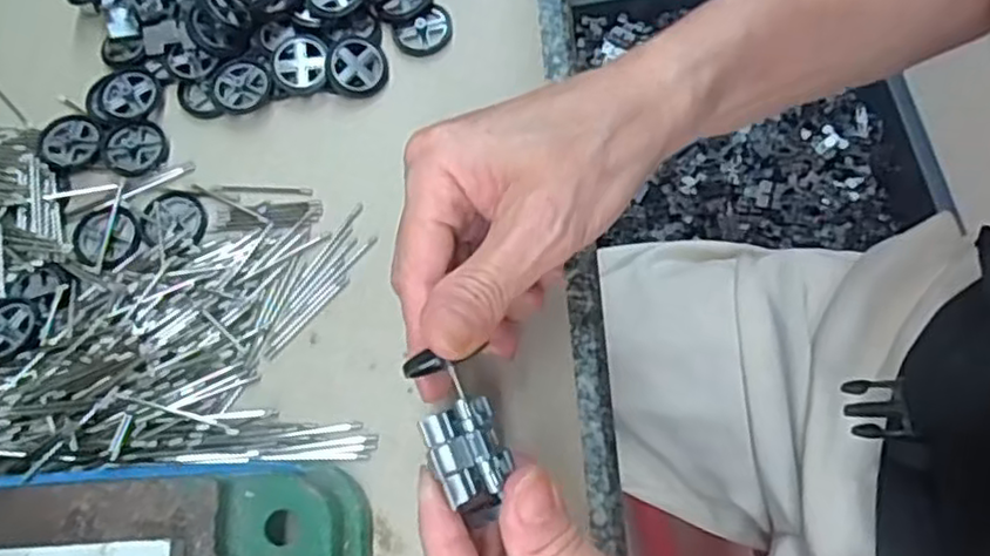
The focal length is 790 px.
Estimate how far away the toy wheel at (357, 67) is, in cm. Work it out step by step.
Opposite edges: (326, 67), (388, 67)
Real span ≈ 2.8 cm
Span in pixels = 388 − 326 = 62 px
Distance = focal length × real span / span in pixels = 790 × 2.8 / 62 = 35.7 cm
